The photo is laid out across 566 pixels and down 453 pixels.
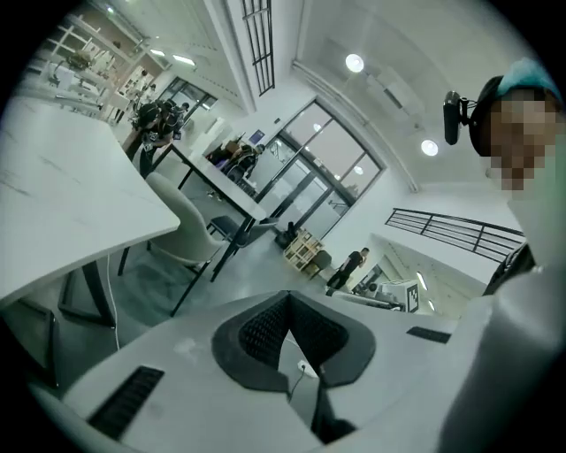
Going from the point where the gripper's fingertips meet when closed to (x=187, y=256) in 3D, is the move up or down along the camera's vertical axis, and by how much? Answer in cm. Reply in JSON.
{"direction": "down", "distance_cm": 7.1}

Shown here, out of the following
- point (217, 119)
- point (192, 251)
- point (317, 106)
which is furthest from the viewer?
point (317, 106)

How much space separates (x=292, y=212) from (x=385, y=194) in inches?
133.12

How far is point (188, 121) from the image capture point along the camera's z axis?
2915 millimetres

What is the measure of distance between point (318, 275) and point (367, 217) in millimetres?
2566

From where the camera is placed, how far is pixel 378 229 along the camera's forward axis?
4185 millimetres

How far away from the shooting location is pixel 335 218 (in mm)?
4468

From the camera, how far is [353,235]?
4248 mm

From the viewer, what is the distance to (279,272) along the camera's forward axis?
7.594 feet

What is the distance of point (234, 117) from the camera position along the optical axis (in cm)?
338.2

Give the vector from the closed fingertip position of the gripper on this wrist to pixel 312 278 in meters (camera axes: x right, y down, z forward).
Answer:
(0.718, 1.361, 3.323)

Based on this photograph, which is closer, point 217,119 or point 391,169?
point 217,119

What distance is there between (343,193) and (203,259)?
4.605 meters

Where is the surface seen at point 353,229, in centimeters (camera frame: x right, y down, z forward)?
(226.9, 12.8, 422.0)

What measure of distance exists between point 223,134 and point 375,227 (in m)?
5.771

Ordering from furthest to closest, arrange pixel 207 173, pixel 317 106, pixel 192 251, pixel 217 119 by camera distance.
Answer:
pixel 317 106 > pixel 217 119 > pixel 207 173 > pixel 192 251

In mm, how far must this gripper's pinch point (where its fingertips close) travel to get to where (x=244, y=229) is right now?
1017

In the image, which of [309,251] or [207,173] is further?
[309,251]

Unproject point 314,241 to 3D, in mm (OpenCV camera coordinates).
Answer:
(678, 362, 3106)

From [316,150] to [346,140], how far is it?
124.1cm

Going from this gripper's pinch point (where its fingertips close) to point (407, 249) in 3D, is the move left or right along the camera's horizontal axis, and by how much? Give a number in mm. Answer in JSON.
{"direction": "right", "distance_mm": 3251}

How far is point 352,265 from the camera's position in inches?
127.31

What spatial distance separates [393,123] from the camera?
287.8 cm

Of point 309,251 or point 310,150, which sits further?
point 310,150

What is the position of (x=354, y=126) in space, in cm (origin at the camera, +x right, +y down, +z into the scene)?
(226.5, -327.3, 355.7)

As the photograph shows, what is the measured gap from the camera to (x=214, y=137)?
123.94 inches

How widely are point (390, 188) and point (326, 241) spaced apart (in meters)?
3.058
